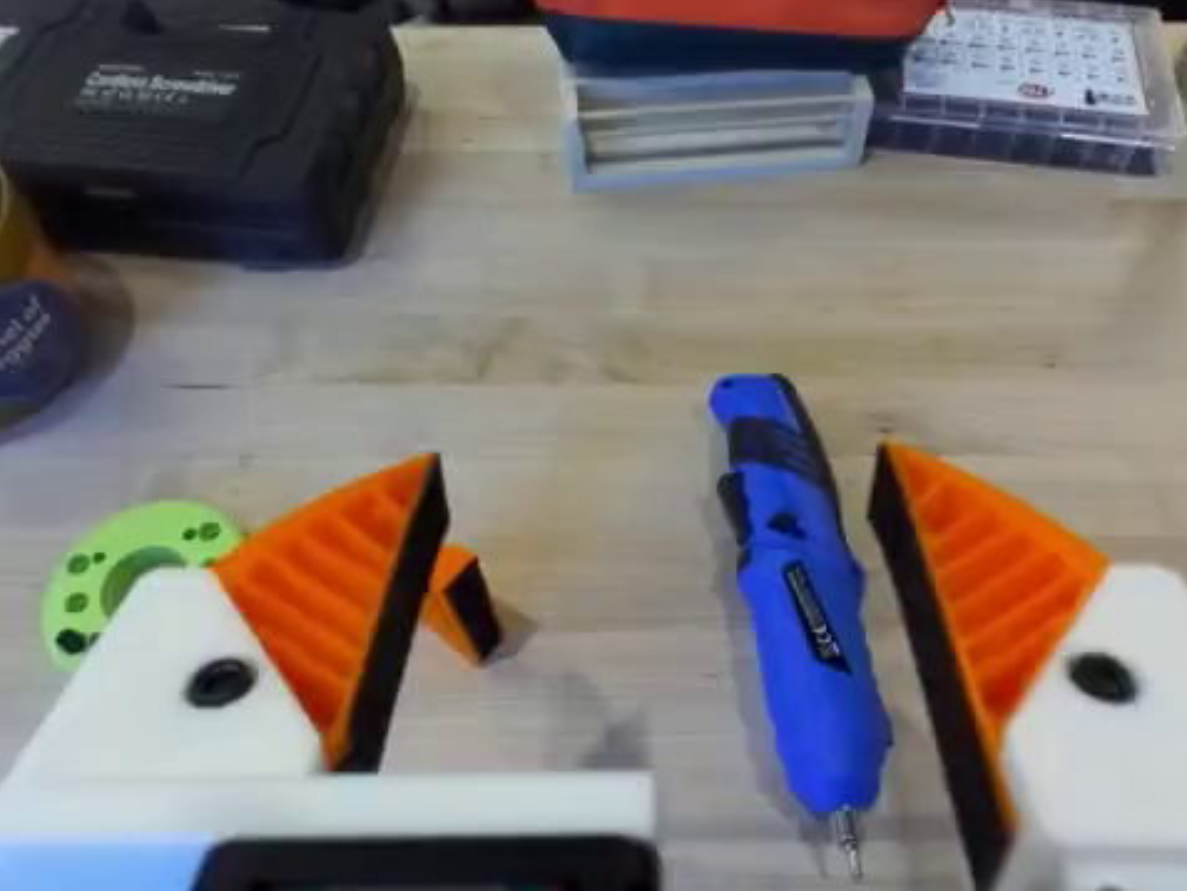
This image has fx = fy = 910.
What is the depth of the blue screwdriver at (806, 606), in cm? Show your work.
Physical size ≈ 20.6 cm
Opposite edges: (754, 378), (858, 829)
Size in the image = √((858 − 754)² + (829 − 378)²) = 463 px
Depth = focal length × physical size / size in the image = 910 × 20.6 / 463 = 40.5 cm
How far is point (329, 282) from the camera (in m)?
0.525
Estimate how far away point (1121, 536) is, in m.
0.443
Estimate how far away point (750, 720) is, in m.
0.395
